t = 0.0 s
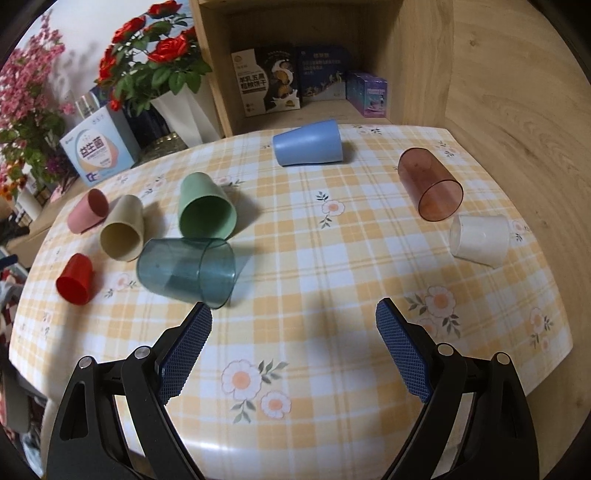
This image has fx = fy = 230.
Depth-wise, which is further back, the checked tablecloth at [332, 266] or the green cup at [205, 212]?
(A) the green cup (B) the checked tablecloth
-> A
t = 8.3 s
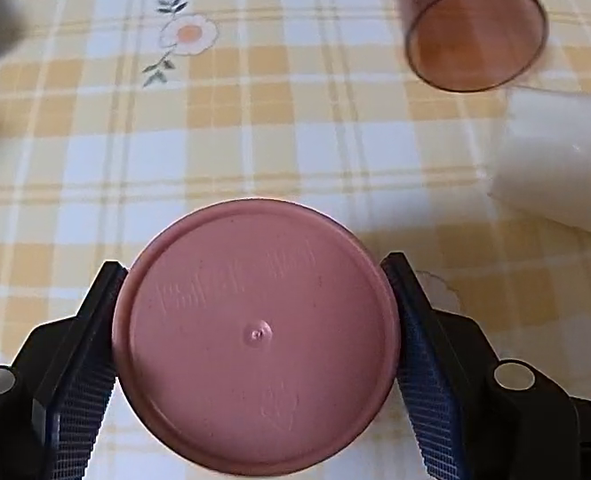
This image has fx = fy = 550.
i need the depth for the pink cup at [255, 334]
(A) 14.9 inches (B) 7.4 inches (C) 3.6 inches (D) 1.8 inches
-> C
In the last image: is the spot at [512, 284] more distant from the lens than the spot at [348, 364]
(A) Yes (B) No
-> A
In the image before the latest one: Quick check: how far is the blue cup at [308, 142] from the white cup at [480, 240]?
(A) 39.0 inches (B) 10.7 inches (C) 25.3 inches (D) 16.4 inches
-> B
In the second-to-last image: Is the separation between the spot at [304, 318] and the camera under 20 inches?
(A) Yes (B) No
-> A
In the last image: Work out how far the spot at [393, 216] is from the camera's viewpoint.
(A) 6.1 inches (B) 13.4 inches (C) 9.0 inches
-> C
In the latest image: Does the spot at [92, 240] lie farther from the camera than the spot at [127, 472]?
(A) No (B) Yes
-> B
